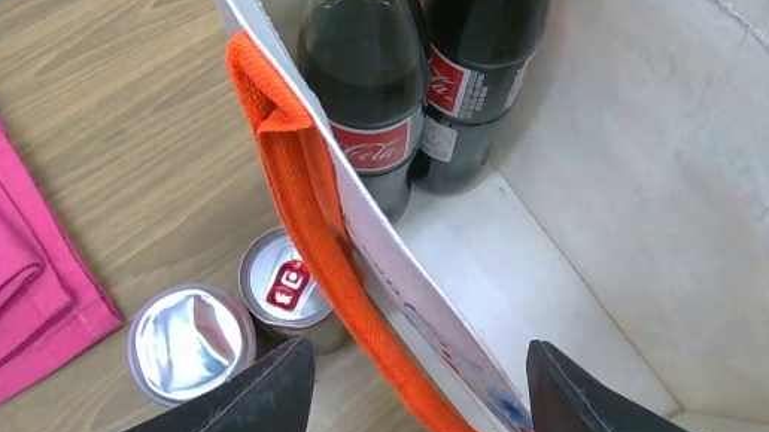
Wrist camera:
The left/right displacement of the cola bottle at x=361, y=60 relative to the tool tip is 2.6 cm left.
With the gripper as reference, the silver beverage can at x=192, y=335 sits to the left.
Along the tool axis, the orange strap at x=298, y=167 sits beyond the tool tip by 8.8 cm.
The canvas bag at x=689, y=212 is located 22.3 cm from the end effector's fingertips.
Measured against the claw, the orange strap at x=298, y=167 lies left.
